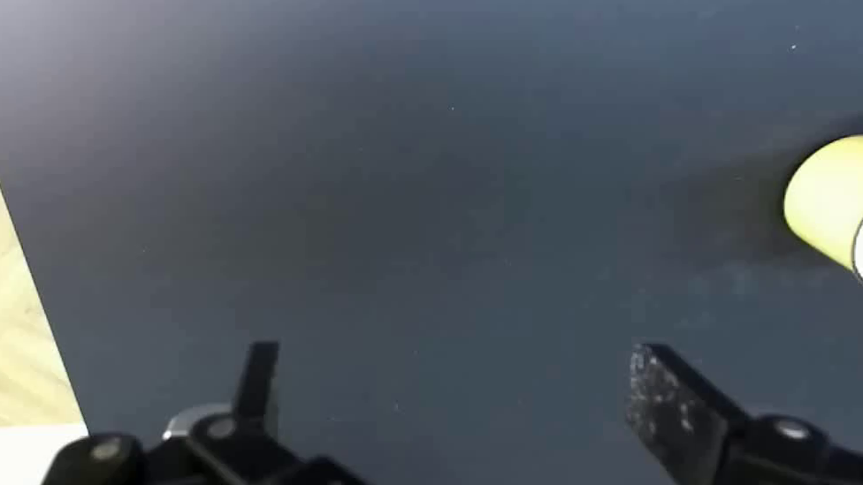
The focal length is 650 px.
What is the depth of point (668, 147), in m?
0.486
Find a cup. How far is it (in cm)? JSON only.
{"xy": [833, 195], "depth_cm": 45.9}
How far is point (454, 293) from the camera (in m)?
0.543
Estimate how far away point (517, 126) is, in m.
0.479
